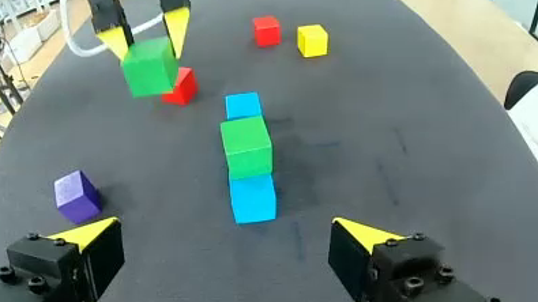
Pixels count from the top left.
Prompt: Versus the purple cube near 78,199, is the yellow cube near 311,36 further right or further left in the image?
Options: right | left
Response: right

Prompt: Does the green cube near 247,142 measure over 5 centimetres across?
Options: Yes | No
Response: No

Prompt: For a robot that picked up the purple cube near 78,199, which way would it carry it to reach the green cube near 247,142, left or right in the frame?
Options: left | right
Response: right

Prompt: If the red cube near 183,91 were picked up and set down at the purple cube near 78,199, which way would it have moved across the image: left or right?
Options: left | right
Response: left

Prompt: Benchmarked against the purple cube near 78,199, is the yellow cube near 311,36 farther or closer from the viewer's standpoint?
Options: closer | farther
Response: farther

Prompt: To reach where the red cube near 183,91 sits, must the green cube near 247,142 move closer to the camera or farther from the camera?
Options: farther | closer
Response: farther

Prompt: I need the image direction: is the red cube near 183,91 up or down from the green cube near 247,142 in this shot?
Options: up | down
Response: up

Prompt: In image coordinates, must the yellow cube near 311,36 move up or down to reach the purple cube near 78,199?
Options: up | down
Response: down

